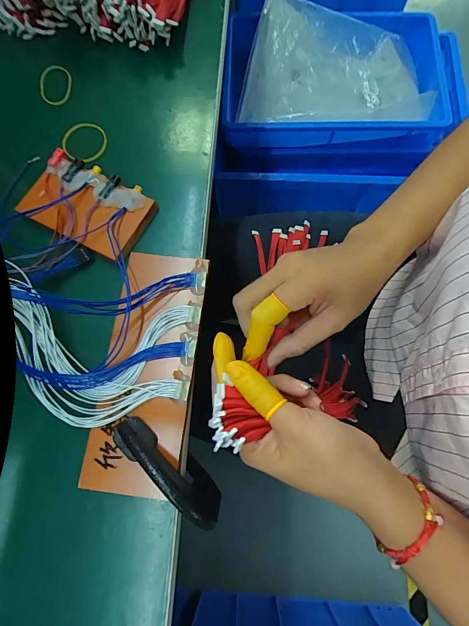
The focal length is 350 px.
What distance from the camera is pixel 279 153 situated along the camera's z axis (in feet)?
2.38

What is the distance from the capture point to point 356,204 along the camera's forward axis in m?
0.76

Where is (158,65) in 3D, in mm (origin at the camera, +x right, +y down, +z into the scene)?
(-87, -287, 400)

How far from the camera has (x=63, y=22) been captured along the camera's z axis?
0.41 meters

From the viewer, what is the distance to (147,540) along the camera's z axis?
260mm

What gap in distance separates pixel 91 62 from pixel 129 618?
0.55m

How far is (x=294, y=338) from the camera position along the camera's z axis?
280 mm

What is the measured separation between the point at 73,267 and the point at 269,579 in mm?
915

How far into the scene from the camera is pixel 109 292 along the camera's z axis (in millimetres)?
341

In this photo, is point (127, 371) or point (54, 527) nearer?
point (127, 371)

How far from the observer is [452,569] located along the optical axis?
9.14 inches

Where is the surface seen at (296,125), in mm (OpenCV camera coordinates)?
(117, -352, 650)

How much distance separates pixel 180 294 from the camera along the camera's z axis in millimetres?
311

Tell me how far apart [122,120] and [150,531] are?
39.8 cm

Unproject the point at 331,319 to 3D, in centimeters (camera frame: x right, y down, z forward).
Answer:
(7.7, 0.5, 27.6)

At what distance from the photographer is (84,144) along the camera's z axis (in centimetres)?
37.5

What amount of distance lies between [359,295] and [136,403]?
0.654ft

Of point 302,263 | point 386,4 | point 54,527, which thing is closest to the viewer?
point 302,263

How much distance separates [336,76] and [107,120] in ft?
1.84

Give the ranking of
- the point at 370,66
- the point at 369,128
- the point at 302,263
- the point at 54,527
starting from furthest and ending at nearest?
the point at 370,66 > the point at 369,128 > the point at 54,527 > the point at 302,263

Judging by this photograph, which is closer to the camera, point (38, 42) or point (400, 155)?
point (38, 42)

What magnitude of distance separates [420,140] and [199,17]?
494mm

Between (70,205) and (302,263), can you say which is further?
(70,205)
